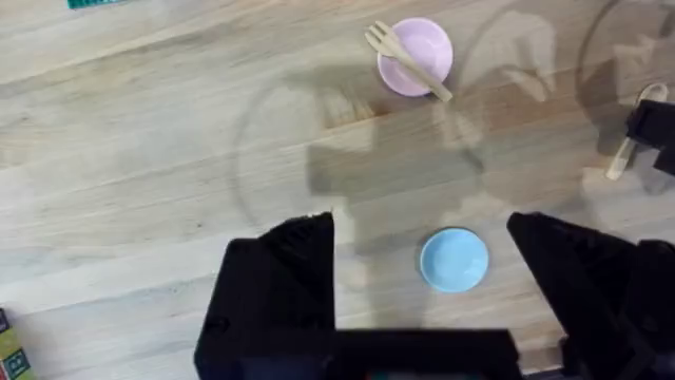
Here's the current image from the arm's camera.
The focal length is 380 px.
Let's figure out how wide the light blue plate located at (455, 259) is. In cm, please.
8.1
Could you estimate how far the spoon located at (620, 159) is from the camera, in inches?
17.0
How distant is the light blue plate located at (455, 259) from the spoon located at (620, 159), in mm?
214
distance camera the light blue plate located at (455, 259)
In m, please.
0.456
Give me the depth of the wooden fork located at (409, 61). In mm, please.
412
